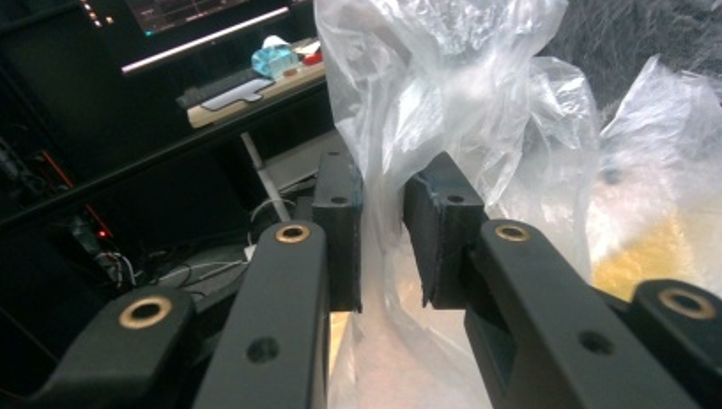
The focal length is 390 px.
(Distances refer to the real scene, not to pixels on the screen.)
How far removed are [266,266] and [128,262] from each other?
5.963 feet

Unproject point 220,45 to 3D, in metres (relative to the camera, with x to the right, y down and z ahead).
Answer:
(-0.510, -0.577, 1.384)

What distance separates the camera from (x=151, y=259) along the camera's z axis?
173.8 centimetres

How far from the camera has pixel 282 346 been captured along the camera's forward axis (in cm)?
5.2

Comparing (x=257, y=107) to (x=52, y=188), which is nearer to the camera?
(x=257, y=107)

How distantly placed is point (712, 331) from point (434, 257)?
50mm

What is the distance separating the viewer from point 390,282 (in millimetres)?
116

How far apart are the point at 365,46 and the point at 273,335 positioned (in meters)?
0.089

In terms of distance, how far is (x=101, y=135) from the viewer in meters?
1.544

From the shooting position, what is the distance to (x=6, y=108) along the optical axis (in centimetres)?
140.2

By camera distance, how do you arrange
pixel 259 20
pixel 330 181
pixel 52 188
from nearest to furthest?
pixel 330 181 → pixel 259 20 → pixel 52 188

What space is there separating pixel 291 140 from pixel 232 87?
457 millimetres

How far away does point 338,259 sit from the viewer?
90 millimetres

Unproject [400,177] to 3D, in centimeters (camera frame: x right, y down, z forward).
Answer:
(1.1, -0.8, 11.1)

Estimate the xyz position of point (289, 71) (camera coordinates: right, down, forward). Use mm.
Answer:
(-212, -392, 1132)

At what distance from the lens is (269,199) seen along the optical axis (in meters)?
1.638

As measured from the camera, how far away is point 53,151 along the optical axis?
151.8 cm

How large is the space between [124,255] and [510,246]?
1862mm

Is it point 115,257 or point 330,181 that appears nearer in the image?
point 330,181

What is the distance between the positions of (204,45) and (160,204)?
2.318ft

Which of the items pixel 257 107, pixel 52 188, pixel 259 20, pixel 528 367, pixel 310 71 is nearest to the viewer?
pixel 528 367

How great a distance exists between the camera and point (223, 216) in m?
1.679

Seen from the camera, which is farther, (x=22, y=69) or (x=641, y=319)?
(x=22, y=69)
